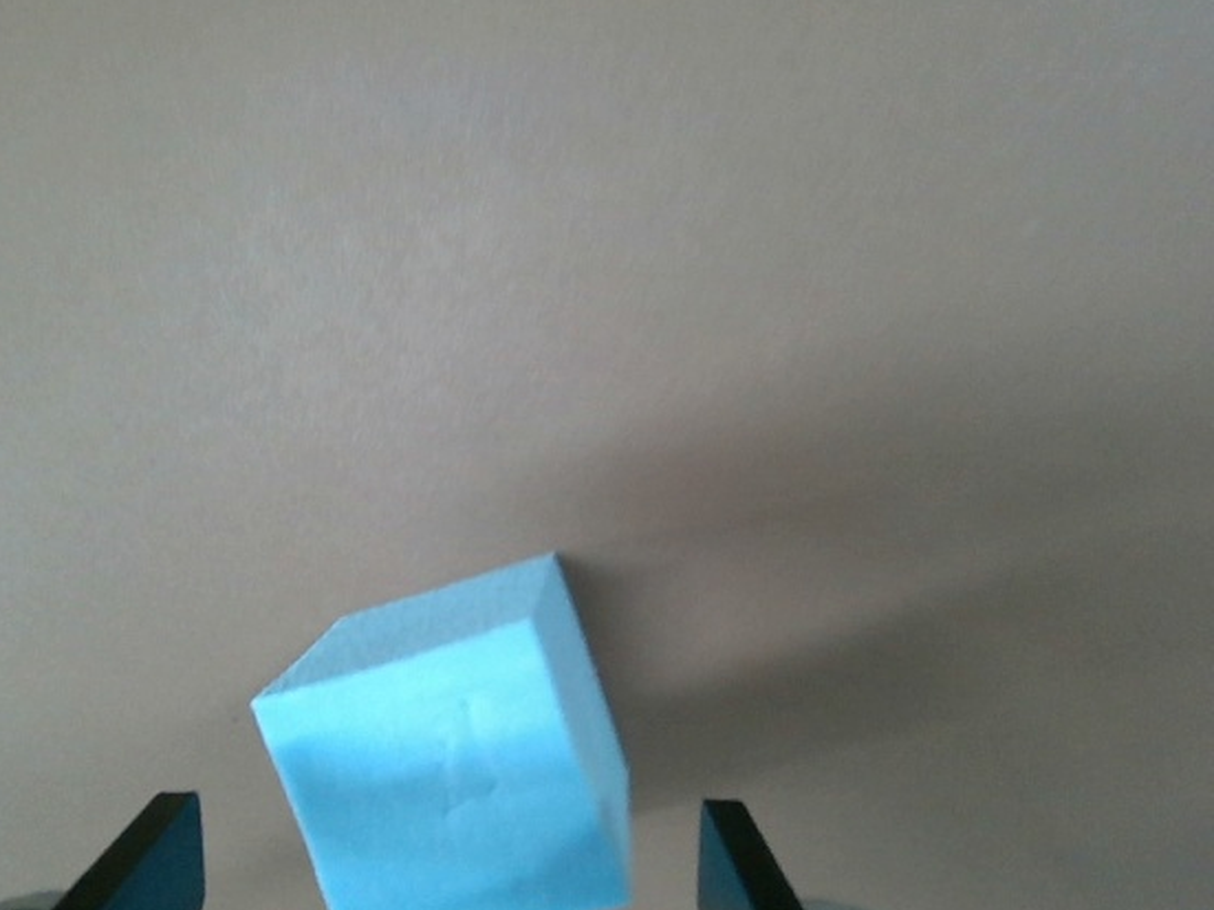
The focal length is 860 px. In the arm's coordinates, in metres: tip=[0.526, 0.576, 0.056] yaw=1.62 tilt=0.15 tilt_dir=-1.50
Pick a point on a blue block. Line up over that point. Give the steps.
Blue block: at (443, 739)
Going straight down, the gripper lands at: (458, 816)
Offset right in the picture: about 0.000 m
Offset up in the picture: about 0.020 m
Picture right, in the arm's axes = (cos(yaw), sin(yaw)) = (cos(1.62), sin(1.62)) = (-0.049, 0.999)
Picture up, in the arm's axes = (-sin(yaw), cos(yaw)) = (-0.999, -0.049)
Move = offset right * picture right + offset up * picture up = 0.000 * (-0.049, 0.999) + 0.020 * (-0.999, -0.049) = (-0.020, -0.001) m
Goal = tip + move = (0.526, 0.576) + (-0.020, -0.001) = (0.506, 0.575) m
Length of the move = sqrt((-0.020)^2 + (-0.001)^2) = 0.02002 m
Lined up before moving (within 0.02 m)? 0.02002 >= 0.02, so no
